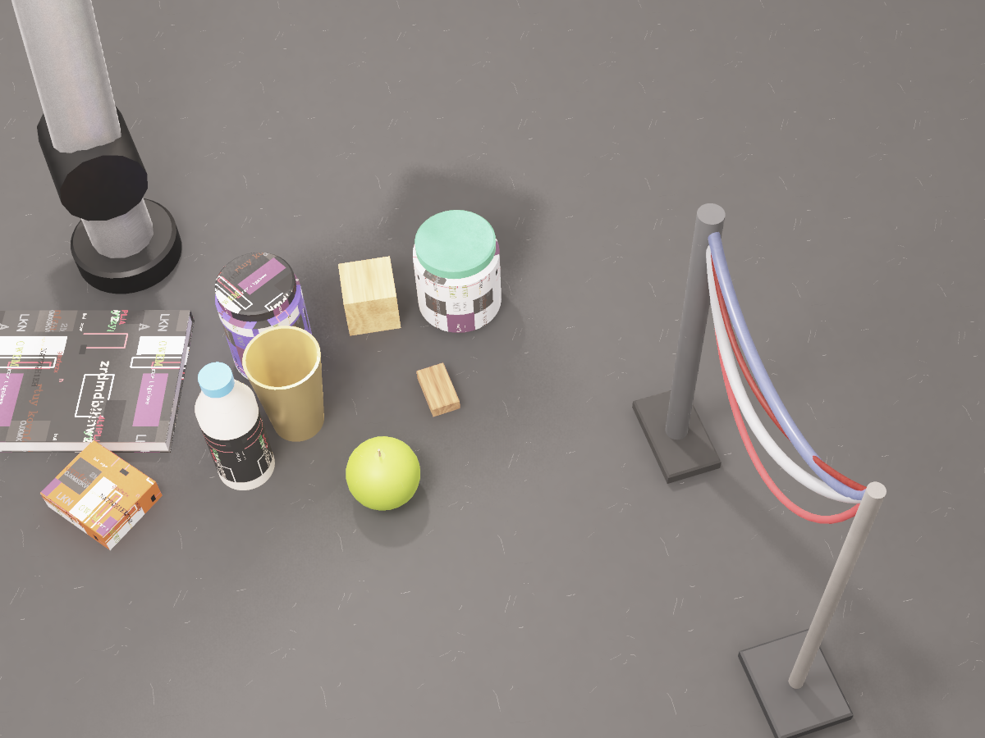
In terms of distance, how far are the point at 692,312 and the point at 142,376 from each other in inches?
22.40

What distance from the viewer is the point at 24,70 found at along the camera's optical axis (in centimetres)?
164.2

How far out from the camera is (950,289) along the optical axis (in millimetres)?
1410

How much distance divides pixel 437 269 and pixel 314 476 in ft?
0.772

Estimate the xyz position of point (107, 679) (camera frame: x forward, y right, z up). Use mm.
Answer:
(1190, -341, -276)

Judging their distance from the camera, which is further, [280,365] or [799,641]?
[280,365]

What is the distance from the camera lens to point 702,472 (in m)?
1.289

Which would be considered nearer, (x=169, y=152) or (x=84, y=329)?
(x=84, y=329)

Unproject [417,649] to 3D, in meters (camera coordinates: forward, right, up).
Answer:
(1.198, -0.067, -0.251)

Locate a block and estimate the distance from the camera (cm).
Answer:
(438, 389), 133.8 cm

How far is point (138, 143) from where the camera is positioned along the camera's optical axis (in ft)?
5.136

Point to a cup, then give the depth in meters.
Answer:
(286, 366), 1.311 meters

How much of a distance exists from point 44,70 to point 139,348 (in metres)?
0.299

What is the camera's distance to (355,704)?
3.840 ft

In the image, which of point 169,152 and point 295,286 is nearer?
point 295,286

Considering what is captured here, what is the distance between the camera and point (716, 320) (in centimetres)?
108.8

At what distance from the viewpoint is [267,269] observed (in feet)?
4.250

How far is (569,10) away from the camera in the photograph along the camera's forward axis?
1.675m

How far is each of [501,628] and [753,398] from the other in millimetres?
351
